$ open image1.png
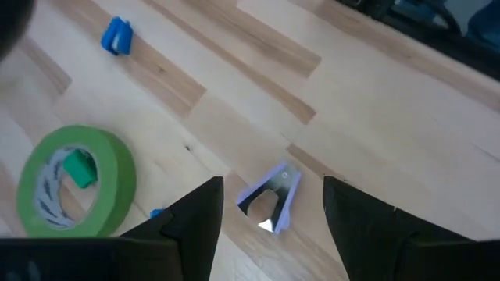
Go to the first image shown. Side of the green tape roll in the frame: left.
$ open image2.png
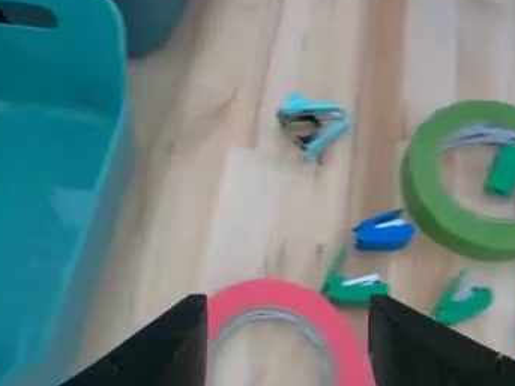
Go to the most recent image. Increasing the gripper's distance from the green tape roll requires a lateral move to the left.
